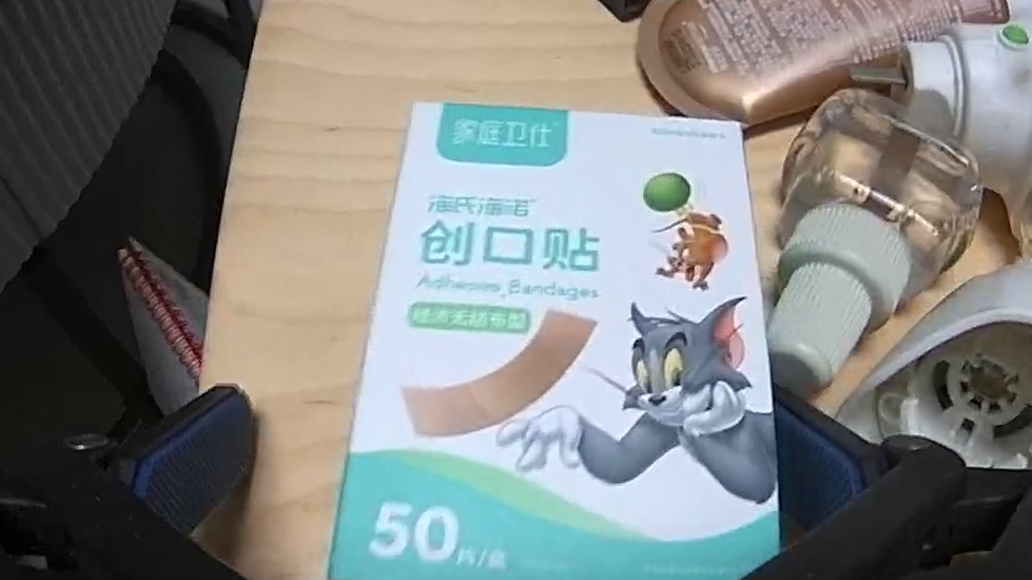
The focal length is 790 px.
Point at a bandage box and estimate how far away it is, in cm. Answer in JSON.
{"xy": [557, 361], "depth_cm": 12.8}
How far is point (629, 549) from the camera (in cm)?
11.0
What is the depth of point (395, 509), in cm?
11.4
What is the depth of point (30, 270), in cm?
38.0
